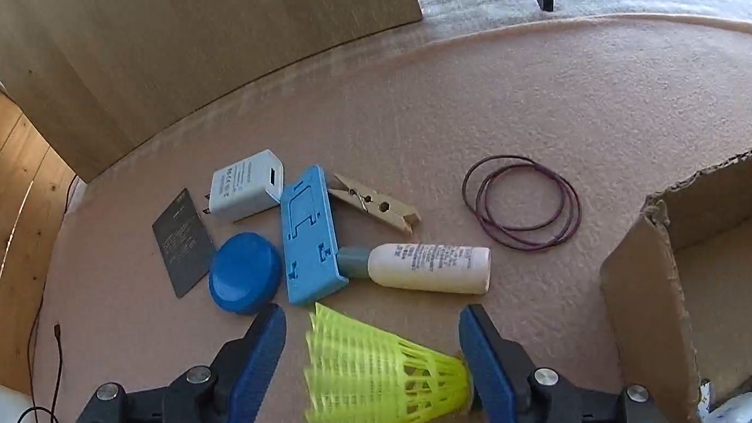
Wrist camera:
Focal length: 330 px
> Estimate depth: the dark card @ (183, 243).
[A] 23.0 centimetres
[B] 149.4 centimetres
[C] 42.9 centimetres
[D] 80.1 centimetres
A
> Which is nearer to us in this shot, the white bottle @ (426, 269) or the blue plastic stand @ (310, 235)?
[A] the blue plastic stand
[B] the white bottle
B
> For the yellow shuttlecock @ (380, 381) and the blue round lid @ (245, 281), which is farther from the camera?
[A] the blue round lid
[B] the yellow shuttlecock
A
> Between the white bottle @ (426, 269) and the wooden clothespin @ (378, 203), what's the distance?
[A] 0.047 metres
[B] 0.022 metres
A
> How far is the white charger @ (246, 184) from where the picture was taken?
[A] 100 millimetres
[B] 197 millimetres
B
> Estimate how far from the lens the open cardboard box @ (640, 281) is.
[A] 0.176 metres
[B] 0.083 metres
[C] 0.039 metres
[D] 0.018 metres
B
